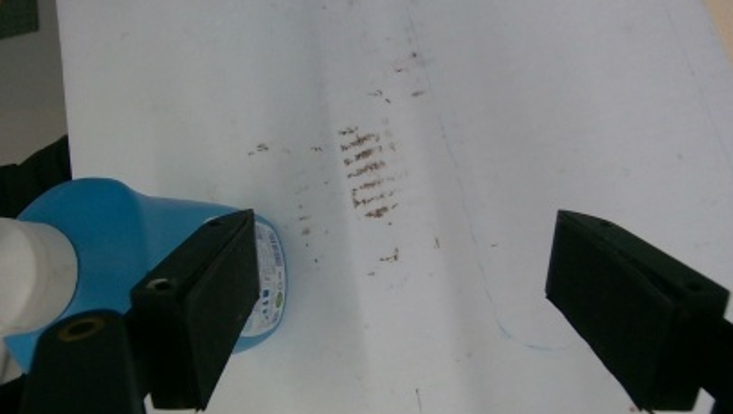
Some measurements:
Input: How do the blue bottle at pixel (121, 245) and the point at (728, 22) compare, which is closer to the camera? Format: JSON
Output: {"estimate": "blue bottle at pixel (121, 245)"}
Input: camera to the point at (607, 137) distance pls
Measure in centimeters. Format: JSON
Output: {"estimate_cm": 27.6}
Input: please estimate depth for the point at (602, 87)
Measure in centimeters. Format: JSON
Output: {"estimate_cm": 28.2}
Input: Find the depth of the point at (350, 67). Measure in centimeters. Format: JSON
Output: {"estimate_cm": 30.7}
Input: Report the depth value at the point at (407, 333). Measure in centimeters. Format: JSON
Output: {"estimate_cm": 27.1}
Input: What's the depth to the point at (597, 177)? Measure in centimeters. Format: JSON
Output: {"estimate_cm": 27.3}
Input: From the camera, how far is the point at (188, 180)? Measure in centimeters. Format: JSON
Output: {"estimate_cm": 30.8}
